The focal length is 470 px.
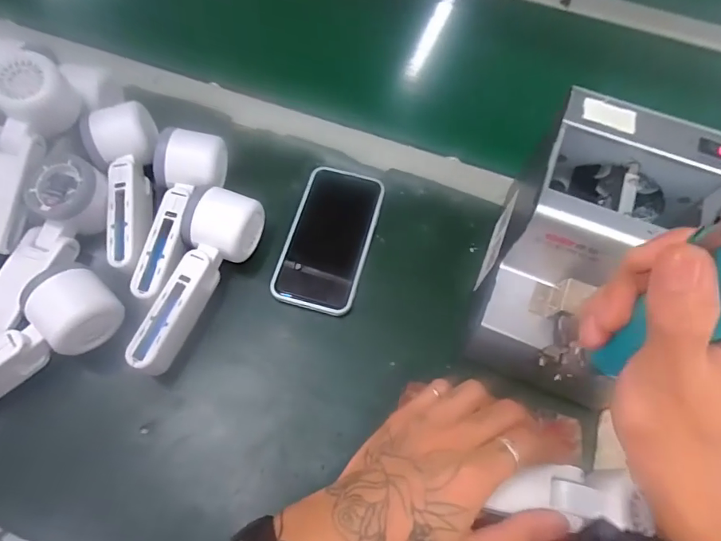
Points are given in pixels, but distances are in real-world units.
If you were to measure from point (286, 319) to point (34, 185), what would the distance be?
231 mm

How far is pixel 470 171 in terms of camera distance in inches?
18.66

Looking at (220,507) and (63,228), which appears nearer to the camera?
(220,507)

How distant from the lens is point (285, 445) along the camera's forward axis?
357 mm

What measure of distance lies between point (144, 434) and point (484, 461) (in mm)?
254

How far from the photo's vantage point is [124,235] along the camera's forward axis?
38.6 cm

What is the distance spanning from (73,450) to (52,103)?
0.911 ft

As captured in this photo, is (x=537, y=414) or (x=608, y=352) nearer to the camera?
(x=608, y=352)

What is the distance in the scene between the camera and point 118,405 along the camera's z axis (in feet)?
1.179

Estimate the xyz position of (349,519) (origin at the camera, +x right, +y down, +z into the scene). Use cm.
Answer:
(-0.7, 14.5, 27.4)

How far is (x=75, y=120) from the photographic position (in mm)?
411

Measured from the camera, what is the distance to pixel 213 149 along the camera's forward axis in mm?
418

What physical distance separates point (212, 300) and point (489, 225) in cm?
26.4

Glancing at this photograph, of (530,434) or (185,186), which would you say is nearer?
(530,434)

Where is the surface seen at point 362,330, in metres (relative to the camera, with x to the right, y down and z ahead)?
(0.001, 0.052, 0.406)

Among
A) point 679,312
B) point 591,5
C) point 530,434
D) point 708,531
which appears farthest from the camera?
point 591,5

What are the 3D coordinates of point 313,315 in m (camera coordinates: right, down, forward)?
(-0.041, 0.039, 0.404)

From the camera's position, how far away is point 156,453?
1.164 feet

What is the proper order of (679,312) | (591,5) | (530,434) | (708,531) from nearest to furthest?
(679,312) < (708,531) < (530,434) < (591,5)

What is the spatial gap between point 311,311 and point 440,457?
0.174m

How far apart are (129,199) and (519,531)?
37.7 centimetres

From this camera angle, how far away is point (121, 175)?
0.401 metres

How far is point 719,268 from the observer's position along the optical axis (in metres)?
0.184
